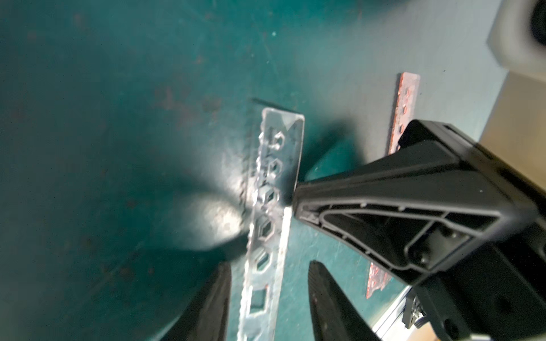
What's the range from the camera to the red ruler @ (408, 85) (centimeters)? Around 14.5 cm
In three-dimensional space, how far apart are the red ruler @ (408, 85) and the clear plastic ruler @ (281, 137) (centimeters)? Around 12.3 cm
